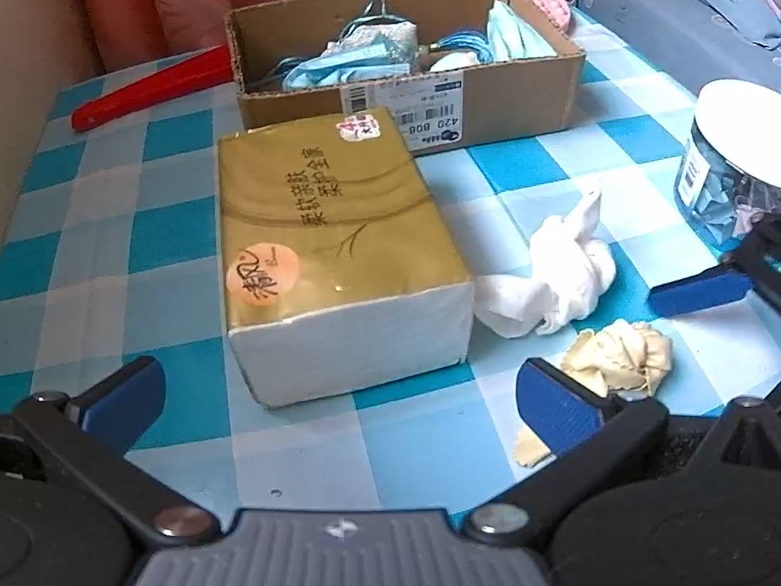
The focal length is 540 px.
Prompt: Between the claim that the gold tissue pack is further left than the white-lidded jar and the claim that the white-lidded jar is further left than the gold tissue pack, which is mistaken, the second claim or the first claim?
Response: the second claim

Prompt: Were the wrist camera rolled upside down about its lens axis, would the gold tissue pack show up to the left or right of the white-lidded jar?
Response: right

